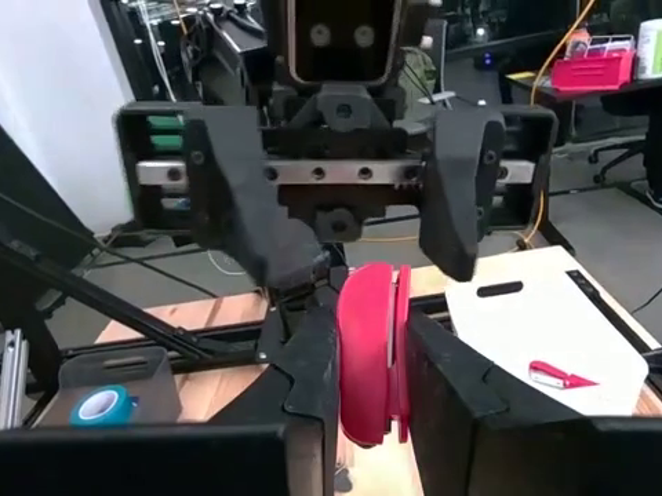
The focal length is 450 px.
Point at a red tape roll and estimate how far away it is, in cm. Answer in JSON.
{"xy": [374, 357], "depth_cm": 9.5}
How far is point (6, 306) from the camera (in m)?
0.559
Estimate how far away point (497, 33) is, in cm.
330.9
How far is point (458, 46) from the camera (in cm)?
336.1
